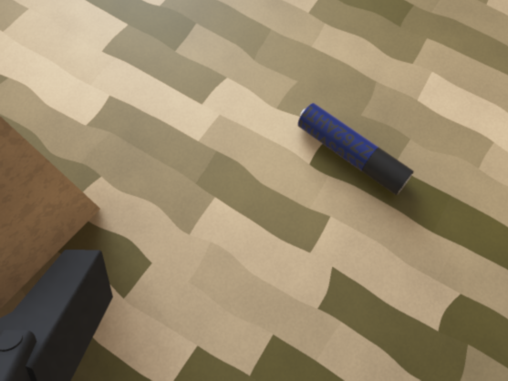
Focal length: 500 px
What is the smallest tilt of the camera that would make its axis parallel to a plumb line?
21°
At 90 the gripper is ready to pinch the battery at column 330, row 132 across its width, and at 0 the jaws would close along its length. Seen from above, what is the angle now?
37°
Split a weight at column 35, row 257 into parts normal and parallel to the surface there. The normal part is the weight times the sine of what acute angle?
0°
